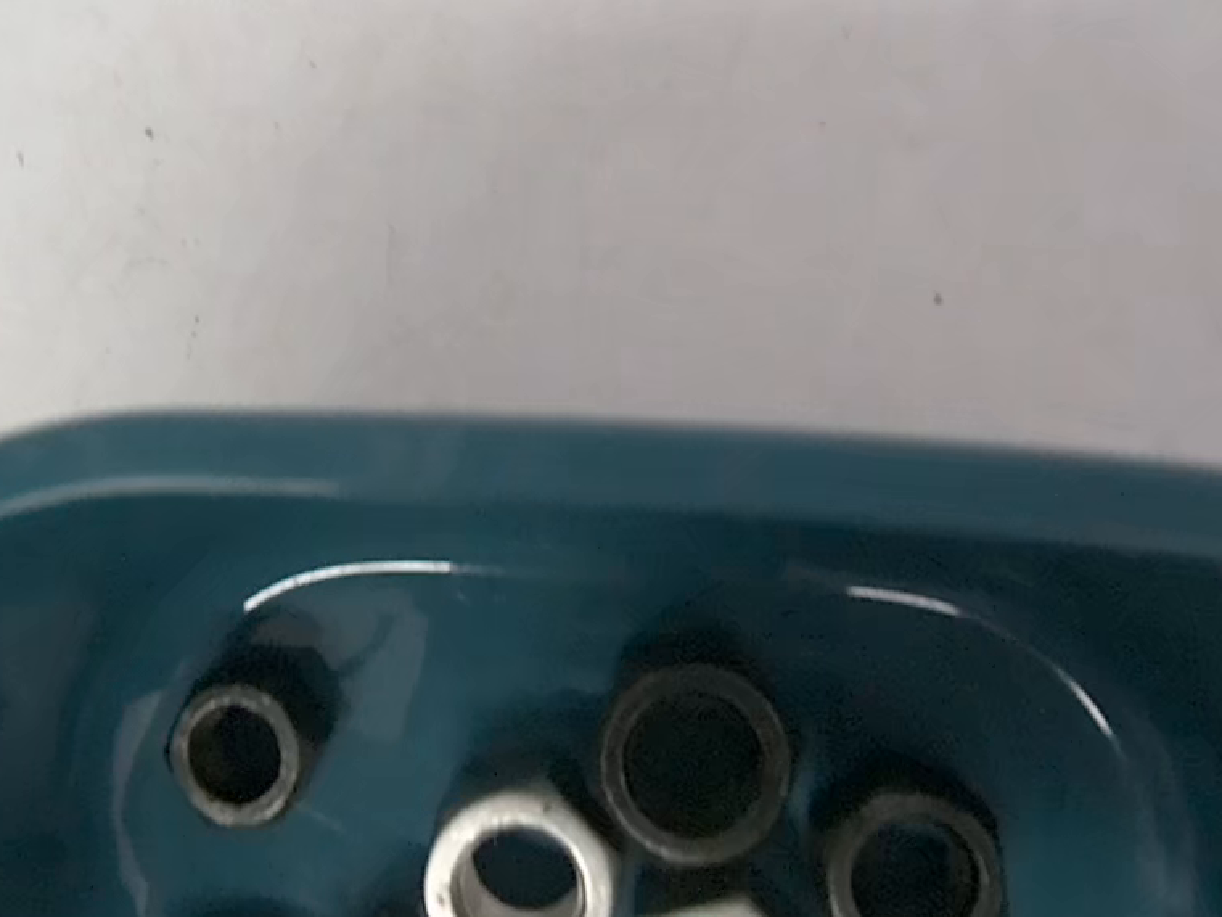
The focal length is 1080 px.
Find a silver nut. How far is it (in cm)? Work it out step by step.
Pixel: (521, 821)
Opposite edges: (422, 873), (617, 864)
Size in pixels = sqrt((617 - 422)**2 + (873 - 864)**2) = 195 px
Actual size ~ 2.3 cm
Distance = focal length * actual size / size in pixels = 1080 * 2.3 / 195 = 12.7 cm
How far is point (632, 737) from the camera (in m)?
0.13
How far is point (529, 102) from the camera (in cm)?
13.9
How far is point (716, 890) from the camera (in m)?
0.13
